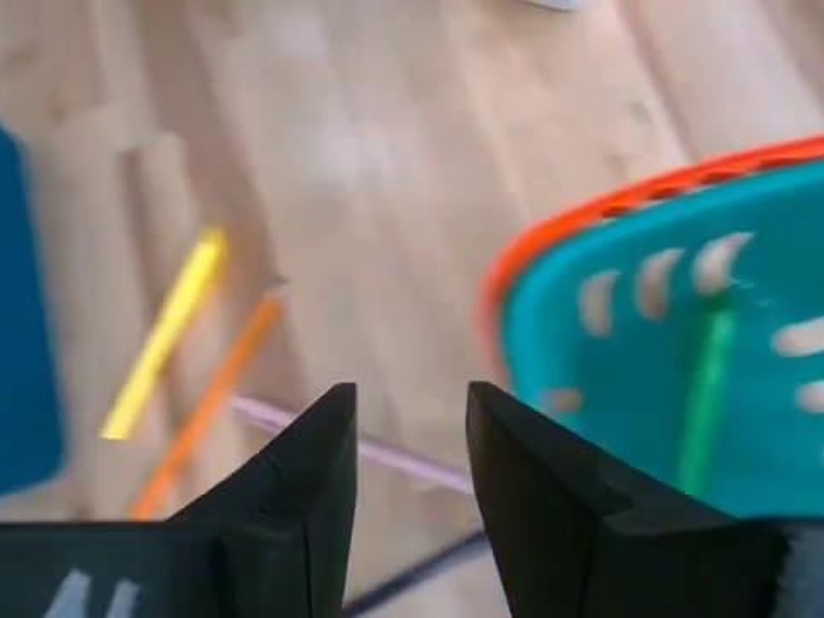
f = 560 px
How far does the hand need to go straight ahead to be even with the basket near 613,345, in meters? Estimated 0.153 meters.
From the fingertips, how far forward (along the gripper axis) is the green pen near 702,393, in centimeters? 13.1 centimeters from the fingertips.
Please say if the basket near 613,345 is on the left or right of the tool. Right!
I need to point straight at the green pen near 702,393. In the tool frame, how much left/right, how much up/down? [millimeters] You'd move 146 millimeters right and 71 millimeters down.
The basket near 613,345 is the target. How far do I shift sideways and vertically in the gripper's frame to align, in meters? Shift 0.111 meters right and 0.057 meters down.
